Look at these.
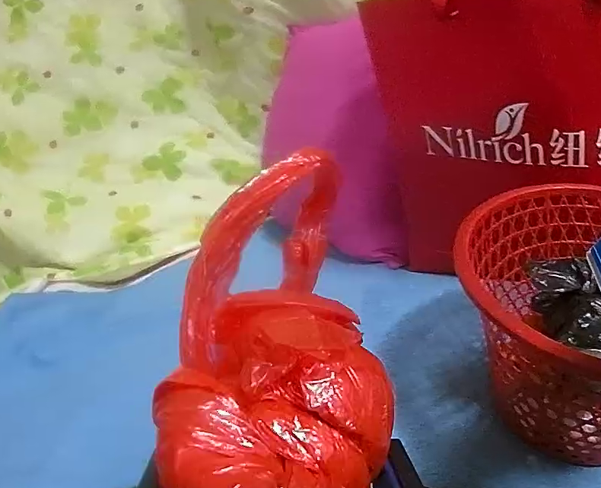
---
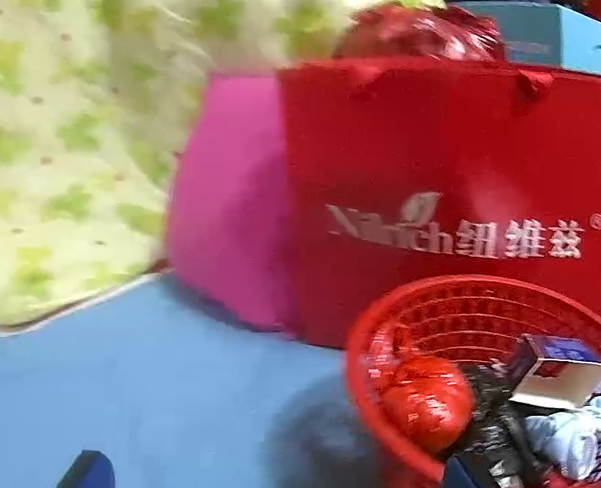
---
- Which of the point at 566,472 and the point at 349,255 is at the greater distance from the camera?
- The point at 349,255.
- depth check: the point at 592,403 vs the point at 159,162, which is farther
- The point at 159,162.
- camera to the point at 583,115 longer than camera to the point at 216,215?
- No.
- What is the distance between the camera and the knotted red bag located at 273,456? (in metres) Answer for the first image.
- Approx. 0.082 m.
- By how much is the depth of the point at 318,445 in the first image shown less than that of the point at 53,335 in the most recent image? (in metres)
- 0.601 m.
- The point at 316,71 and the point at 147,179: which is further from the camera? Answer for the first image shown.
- The point at 147,179.
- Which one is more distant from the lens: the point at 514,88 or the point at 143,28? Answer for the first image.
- The point at 143,28.
